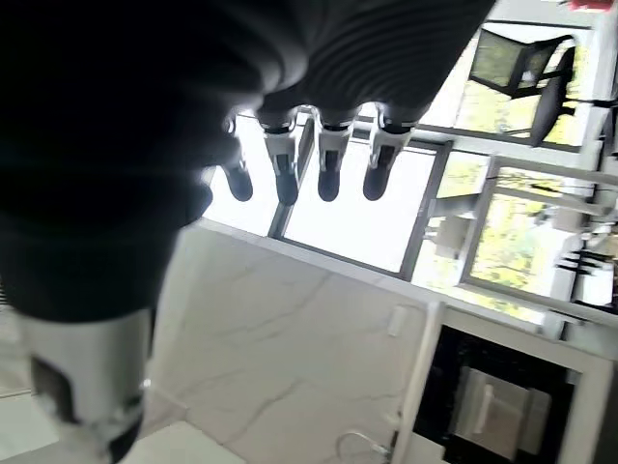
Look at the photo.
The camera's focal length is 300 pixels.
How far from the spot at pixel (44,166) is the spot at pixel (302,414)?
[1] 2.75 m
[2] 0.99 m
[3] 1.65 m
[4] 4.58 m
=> 3
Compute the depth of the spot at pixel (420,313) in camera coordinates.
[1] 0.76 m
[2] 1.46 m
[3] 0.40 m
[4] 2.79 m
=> 2
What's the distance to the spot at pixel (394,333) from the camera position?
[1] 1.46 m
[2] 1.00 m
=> 1
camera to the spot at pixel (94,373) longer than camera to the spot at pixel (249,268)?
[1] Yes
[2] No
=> 2
